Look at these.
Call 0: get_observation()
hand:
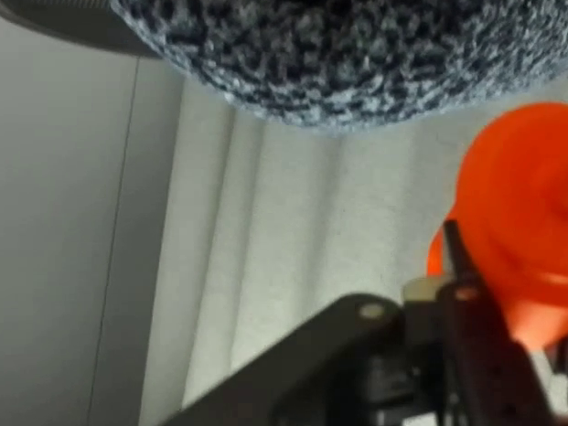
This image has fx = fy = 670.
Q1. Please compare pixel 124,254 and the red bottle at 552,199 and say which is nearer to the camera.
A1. red bottle at 552,199

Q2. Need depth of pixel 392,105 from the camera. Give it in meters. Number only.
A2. 0.32

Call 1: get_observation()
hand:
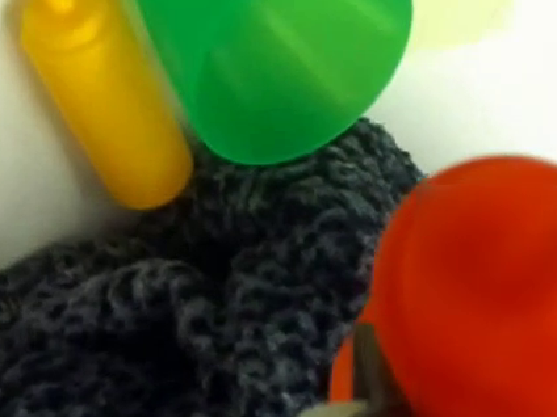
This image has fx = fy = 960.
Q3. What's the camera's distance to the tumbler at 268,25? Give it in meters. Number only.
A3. 0.34

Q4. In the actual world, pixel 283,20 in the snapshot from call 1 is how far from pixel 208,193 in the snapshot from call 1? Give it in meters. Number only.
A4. 0.07

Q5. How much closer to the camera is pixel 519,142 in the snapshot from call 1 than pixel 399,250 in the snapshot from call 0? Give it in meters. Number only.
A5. 0.61

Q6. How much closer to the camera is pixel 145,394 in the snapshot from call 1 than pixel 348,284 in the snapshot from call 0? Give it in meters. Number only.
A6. 0.97

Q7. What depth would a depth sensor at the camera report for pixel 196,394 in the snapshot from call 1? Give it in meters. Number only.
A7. 0.31

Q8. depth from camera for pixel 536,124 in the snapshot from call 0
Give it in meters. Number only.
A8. 0.12

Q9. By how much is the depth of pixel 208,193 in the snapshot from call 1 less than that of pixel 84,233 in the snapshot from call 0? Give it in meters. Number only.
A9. 1.70

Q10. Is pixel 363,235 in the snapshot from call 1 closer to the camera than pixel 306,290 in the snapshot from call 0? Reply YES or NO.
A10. YES

